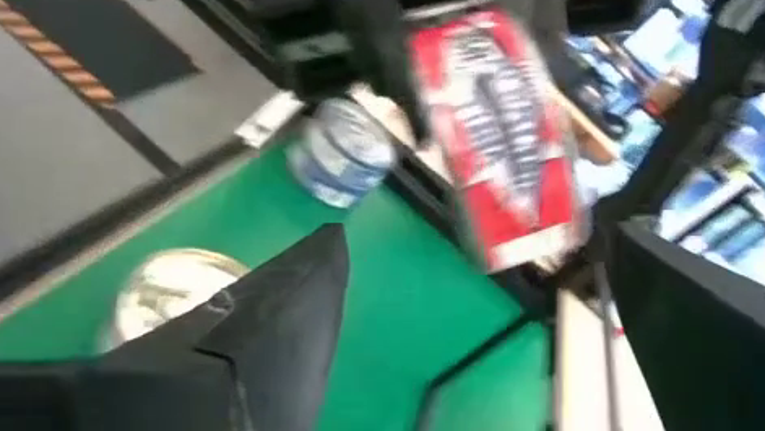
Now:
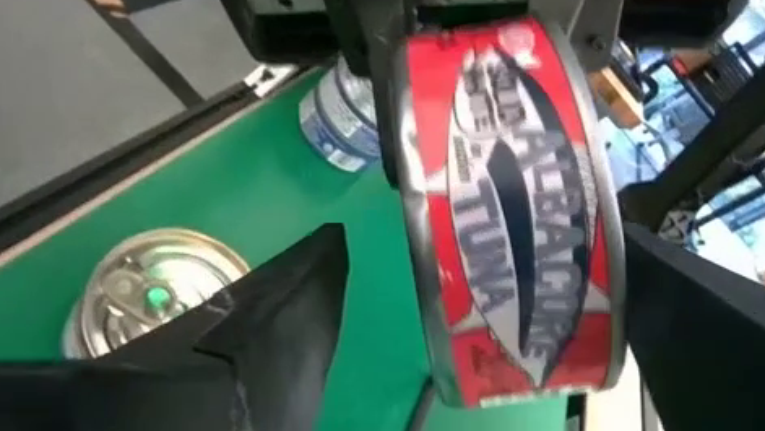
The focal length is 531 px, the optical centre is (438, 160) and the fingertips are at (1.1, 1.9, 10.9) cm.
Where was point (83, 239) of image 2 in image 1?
[112, 268]
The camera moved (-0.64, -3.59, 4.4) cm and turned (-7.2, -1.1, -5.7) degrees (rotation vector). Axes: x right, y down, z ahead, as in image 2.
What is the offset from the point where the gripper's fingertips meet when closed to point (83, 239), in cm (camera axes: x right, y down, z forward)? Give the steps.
Match in image 1: (112, 268)
Lens distortion: small
Corrected for the turn = (112, 268) rotated by (7.2, 1.1, 5.7) degrees = (125, 168)
Disparity in y = 168 - 239 = -71 px
Pixels from centre = 168 - 160 = 8 px
Depth = (focal length * move down - pixels from centre * move ahead) / disparity = (531 * (-3.59) - 8 * 4.4) / (-71) = (-1906.29 - 35.2) / (-71) = -1941.49 / (-71) = 27.3 cm
Right of the camera: about -18.5 cm
Down from the camera: about 4.2 cm
From the fingertips = (right, down, depth) - fingertips = (-18.5, 4.2, 27.3) - (1.1, 1.9, 10.9) = (-19.6, 2.3, 16.4) cm
If I closed now, would that point be between the fingertips? no
